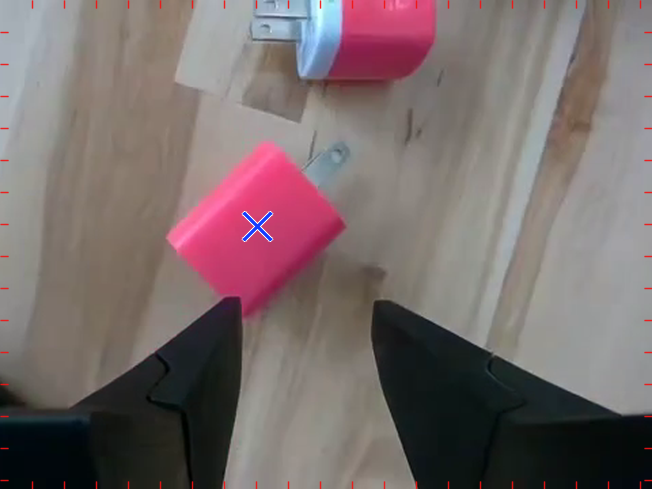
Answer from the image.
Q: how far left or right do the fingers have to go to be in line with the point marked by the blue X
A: 0.5 inches left.
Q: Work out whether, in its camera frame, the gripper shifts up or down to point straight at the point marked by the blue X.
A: Up.
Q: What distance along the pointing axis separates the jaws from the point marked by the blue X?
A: About 0.9 inches.
